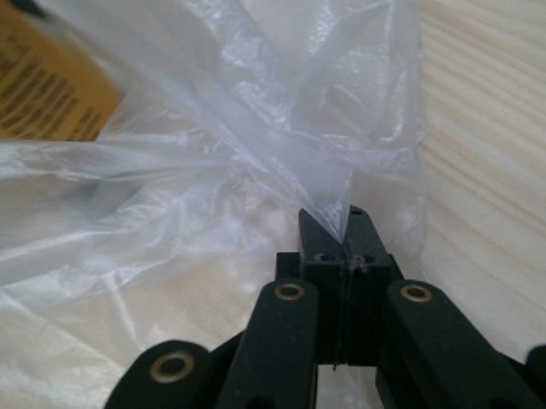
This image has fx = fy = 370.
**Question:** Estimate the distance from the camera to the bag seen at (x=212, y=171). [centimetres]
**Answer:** By my estimate, the bag seen at (x=212, y=171) is 12.3 cm from the camera.

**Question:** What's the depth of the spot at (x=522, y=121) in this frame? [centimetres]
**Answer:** From the lens, the spot at (x=522, y=121) is about 12.6 cm away.

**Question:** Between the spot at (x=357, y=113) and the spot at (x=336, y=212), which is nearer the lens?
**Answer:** Comparing the spot at (x=336, y=212) and the spot at (x=357, y=113), the smaller distance from the camera belongs to the spot at (x=336, y=212).

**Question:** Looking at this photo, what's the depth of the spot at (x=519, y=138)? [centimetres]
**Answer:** The distance from the camera to the spot at (x=519, y=138) is 12.3 cm.

